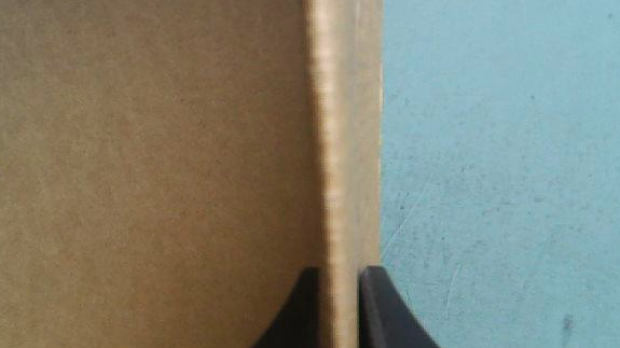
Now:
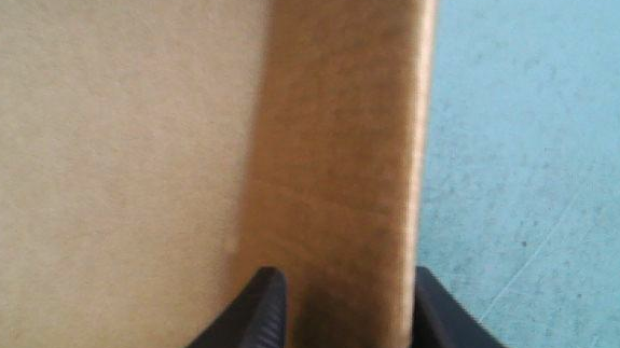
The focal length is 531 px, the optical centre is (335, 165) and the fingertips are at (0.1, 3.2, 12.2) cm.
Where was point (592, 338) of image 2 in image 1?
[456, 266]
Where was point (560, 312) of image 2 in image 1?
[431, 251]
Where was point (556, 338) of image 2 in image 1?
[432, 268]
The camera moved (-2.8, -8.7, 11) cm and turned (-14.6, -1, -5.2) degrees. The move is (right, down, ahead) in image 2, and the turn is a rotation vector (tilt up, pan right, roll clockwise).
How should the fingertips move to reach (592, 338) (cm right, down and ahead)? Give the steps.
In image 1: (456, 266)
Lens distortion: small
Corrected for the turn = (456, 266) rotated by (14.6, 1, 5.2) degrees = (460, 141)
Disparity in y = 141 - 338 = -197 px
Pixels from centre = 141 - 165 = -24 px
Depth = (focal length * move down - pixels from centre * move ahead) / disparity = (531 * (-8.7) - (-24) * 11) / (-197) = (-4619.7 - (-264)) / (-197) = -4355.7 / (-197) = 22.1 cm
Right of the camera = (x - centre x) * depth / focal length = (592 - 335) * 22.1 / 531 = 10.7 cm
Down from the camera = (y - centre y) * depth / focal length = (338 - 165) * 22.1 / 531 = 7.2 cm
Offset = (right, down, depth) - fingertips = (10.7, 7.2, 22.1) - (0.1, 3.2, 12.2) = (10.6, 4.0, 9.9) cm
Between the fingers? no
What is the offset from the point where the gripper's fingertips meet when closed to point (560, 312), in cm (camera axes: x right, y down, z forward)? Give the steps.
In image 1: (431, 251)
Lens distortion: small
Corrected for the turn = (431, 251) rotated by (14.6, 1, 5.2) degrees = (438, 124)
Disparity in y = 124 - 312 = -188 px
Pixels from centre = 124 - 165 = -41 px
Depth = (focal length * move down - pixels from centre * move ahead) / disparity = (531 * (-8.7) - (-41) * 11) / (-188) = (-4619.7 - (-451)) / (-188) = -4168.7 / (-188) = 22.2 cm
Right of the camera = (x - centre x) * depth / focal length = (560 - 335) * 22.2 / 531 = 9.4 cm
Down from the camera = (y - centre y) * depth / focal length = (312 - 165) * 22.2 / 531 = 6.1 cm
Offset = (right, down, depth) - fingertips = (9.4, 6.1, 22.2) - (0.1, 3.2, 12.2) = (9.3, 2.9, 10.0) cm
Between the fingers? no
